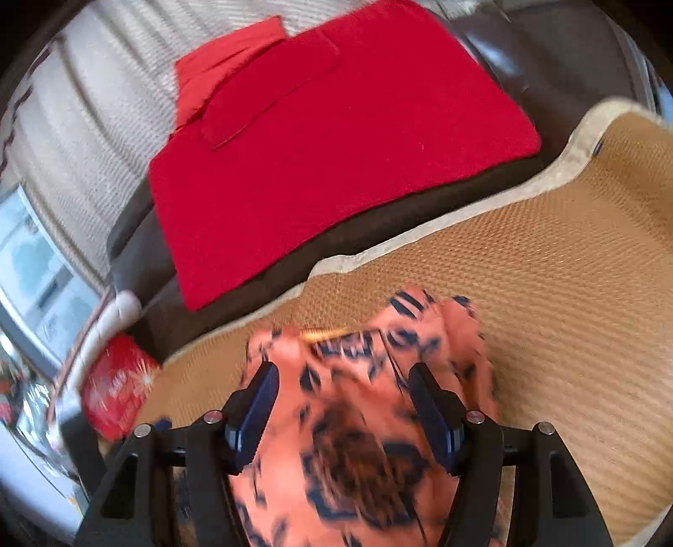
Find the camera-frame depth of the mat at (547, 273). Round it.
22 centimeters
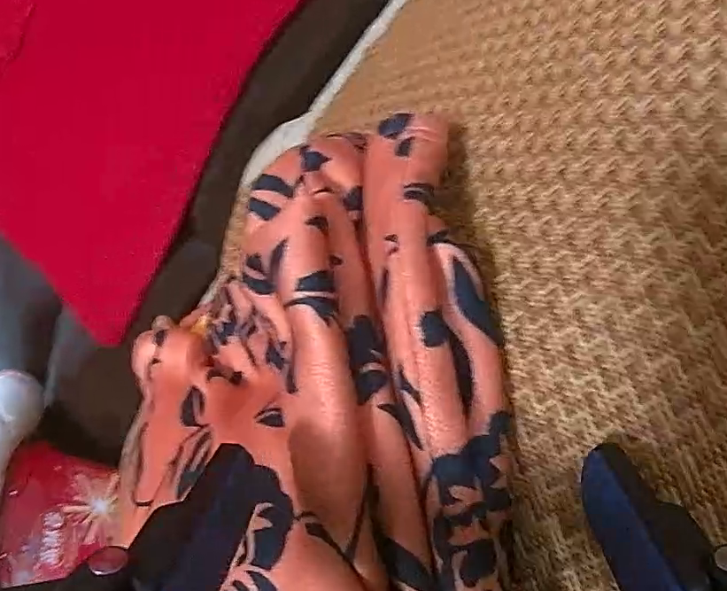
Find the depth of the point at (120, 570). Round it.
7 centimeters
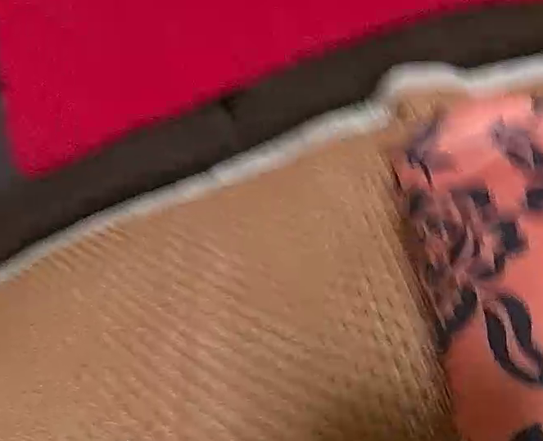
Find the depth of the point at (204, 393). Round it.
28 centimeters
